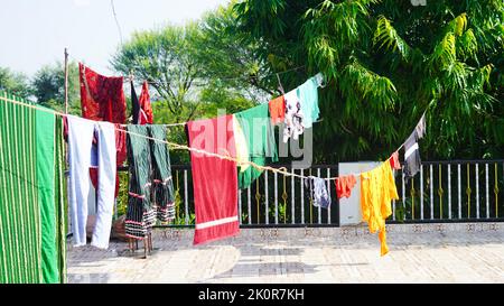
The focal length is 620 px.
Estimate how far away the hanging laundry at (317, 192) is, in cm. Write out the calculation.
Opposite edges: (313, 176), (325, 208)
Actual size ≈ 37.5 cm
Size in pixels = √((325 - 313)² + (208 - 176)²) = 34 px
Depth = focal length · actual size / size in pixels = 620 · 37.5 / 34 = 683.8 cm
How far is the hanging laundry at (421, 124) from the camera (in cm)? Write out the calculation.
Opposite edges: (422, 114), (420, 138)
Actual size ≈ 28.5 cm
Size in pixels = √((422 - 420)² + (138 - 114)²) = 24 px
Depth = focal length · actual size / size in pixels = 620 · 28.5 / 24 = 736.2 cm
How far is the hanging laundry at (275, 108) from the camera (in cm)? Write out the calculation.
Opposite edges: (275, 97), (279, 123)
Actual size ≈ 32.4 cm
Size in pixels = √((279 - 275)² + (123 - 97)²) = 26 px
Depth = focal length · actual size / size in pixels = 620 · 32.4 / 26 = 772.6 cm
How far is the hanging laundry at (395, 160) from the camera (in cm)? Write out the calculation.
Opposite edges: (394, 152), (397, 170)
Actual size ≈ 19.7 cm
Size in pixels = √((397 - 394)² + (170 - 152)²) = 18 px
Depth = focal length · actual size / size in pixels = 620 · 19.7 / 18 = 678.6 cm
